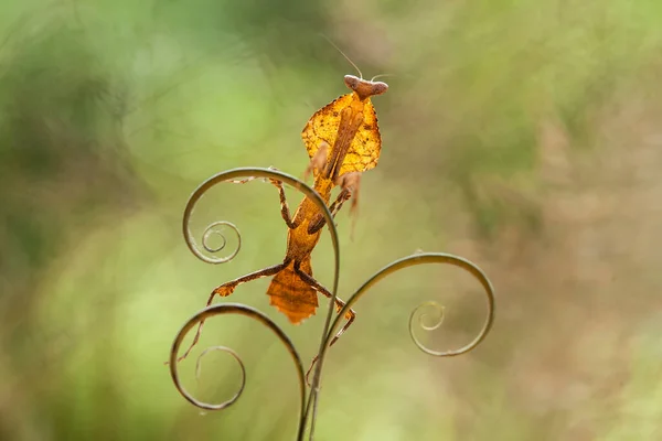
Length of the mantis on upper stem located at 330,168 (longest side) in meters? Roughly is fine.
My estimate is 0.07 m.
How far is the coiled tendril located at 238,393 to the mantis on upper stem located at 330,168 in meters? Roughly is fine.
Roughly 0.05 m.
gripper aperture needed for the coiled tendril located at 238,393 in meters? Roughly is fine.
About 0.02 m across.
What's the distance from my viewpoint to the mantis on upper stem located at 330,168 in meters? Roughly is fine.
0.19 m.
So how far away from us is the coiled tendril located at 238,393 in this picture in meters? Roughly is fine.
0.17 m, roughly.
